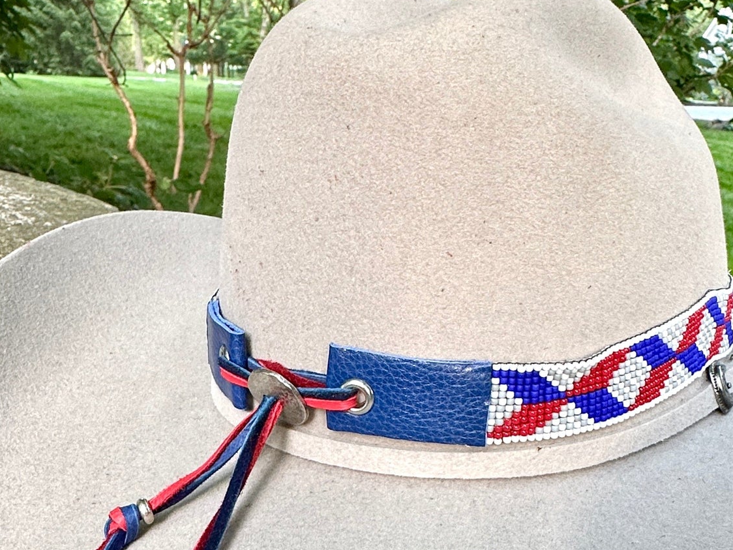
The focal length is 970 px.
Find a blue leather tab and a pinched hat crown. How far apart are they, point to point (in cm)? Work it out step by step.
Blue leather tab: pixel (413, 397), depth ≈ 31.2 cm
Pinched hat crown: pixel (462, 188), depth ≈ 30.6 cm
Difference across the image ≈ 6.8 cm
Depth difference = 31.2 - 30.6 = 0.6 cm
Distance = sqrt(difference across the image^2 + depth difference^2) = sqrt(6.8^2 + 0.6^2) = 6.8 cm
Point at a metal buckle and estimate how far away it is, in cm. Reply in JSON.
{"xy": [721, 378], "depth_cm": 37.0}
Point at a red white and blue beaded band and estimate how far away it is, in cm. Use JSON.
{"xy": [482, 382], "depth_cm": 31.0}
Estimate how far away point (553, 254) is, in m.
0.312
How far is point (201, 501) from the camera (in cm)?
33.7
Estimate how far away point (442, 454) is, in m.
0.322
